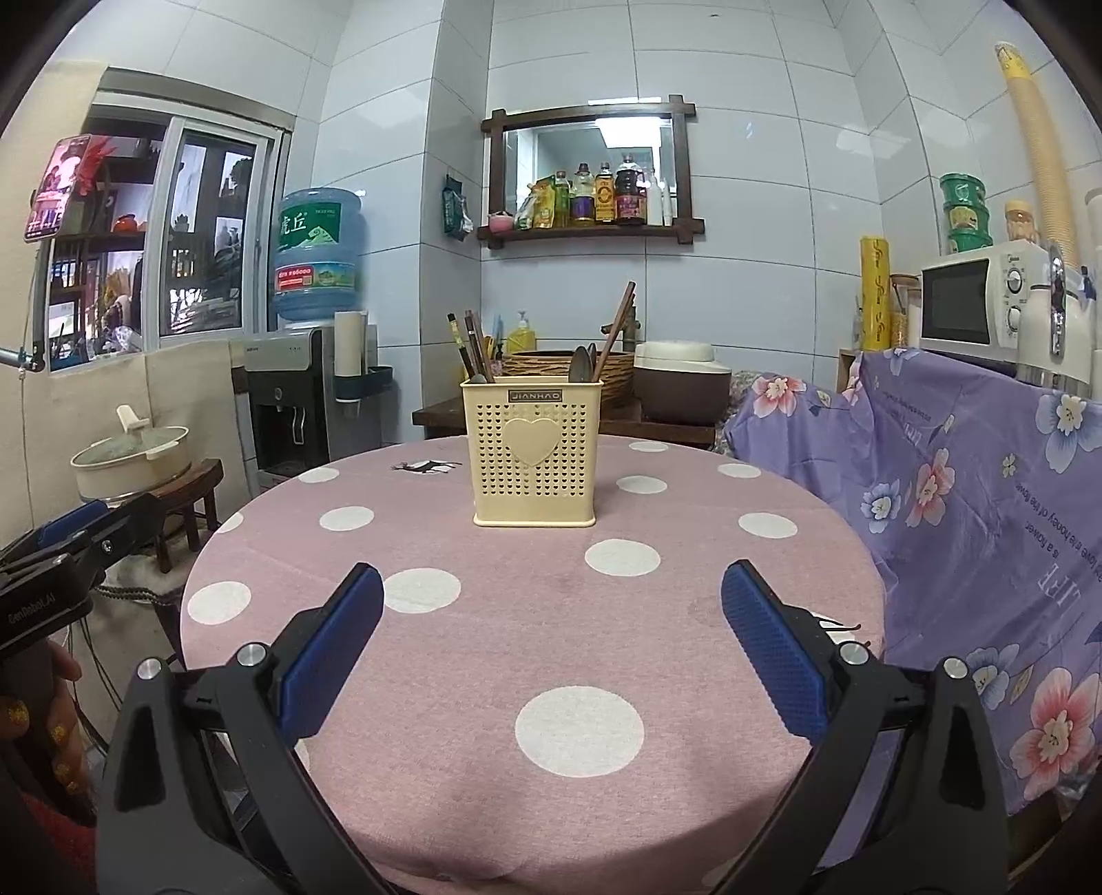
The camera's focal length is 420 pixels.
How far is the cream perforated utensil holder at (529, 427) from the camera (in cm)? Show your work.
True span ≈ 16.1 cm
Edges: (531, 376), (531, 526)
Apparent span = 526 - 376 = 150 px
Depth = focal length * true span / apparent span = 420 * 16.1 / 150 = 45.1 cm
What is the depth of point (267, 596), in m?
0.293
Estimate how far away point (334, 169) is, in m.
1.076
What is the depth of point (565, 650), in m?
0.265
